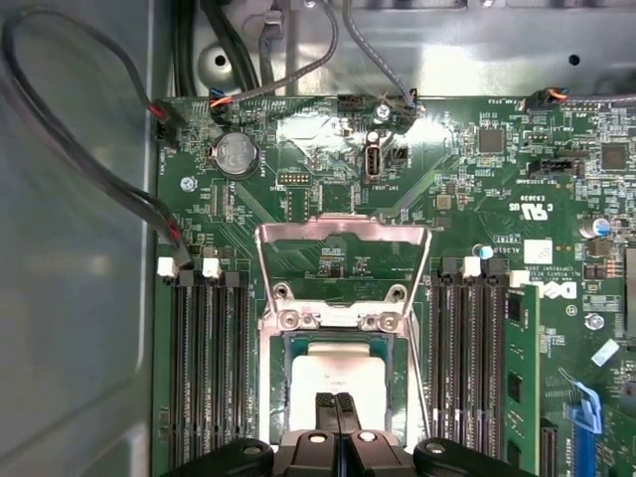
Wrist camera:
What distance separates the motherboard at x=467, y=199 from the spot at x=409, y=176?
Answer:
~3.0 cm.
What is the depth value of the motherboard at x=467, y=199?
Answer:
~18.8 cm.
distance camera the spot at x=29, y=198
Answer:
~11.6 cm.
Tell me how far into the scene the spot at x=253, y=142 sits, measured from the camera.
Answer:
~18.7 cm.
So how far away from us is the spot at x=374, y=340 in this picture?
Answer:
~18.2 cm.
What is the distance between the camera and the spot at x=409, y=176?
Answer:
~18.9 cm.
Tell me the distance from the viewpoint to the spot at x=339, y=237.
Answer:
~18.9 cm.
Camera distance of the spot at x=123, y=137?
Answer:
~16.9 cm.
